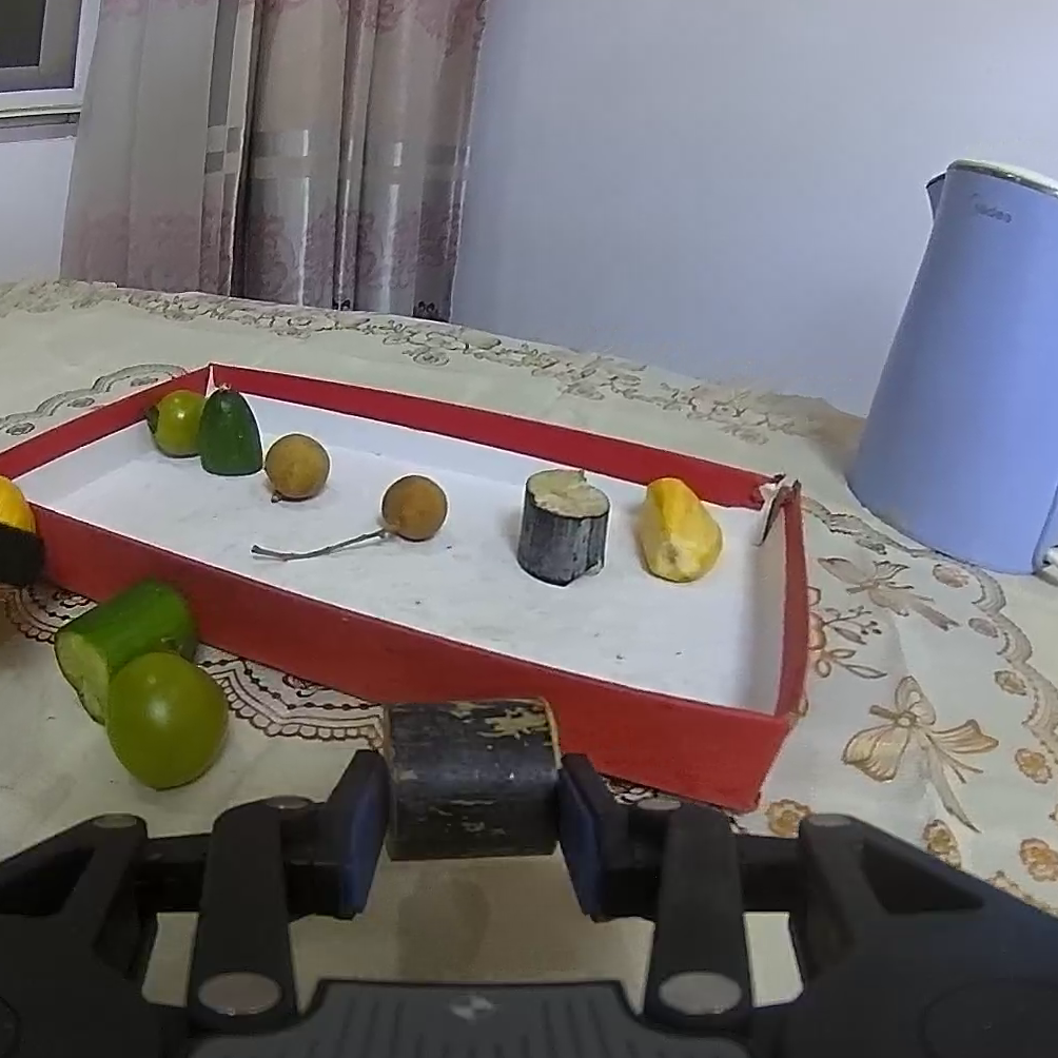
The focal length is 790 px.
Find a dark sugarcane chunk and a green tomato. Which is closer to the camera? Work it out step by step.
Dark sugarcane chunk: at (566, 515), depth ≈ 30.4 cm
Green tomato: at (168, 716), depth ≈ 19.3 cm
Comparison: 19.3 < 30.4
Closer: green tomato
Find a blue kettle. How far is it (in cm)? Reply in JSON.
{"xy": [976, 444], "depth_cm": 38.0}
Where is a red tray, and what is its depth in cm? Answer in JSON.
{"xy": [653, 725], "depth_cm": 20.7}
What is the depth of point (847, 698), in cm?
27.0
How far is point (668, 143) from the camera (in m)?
1.102
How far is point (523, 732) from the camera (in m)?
0.136
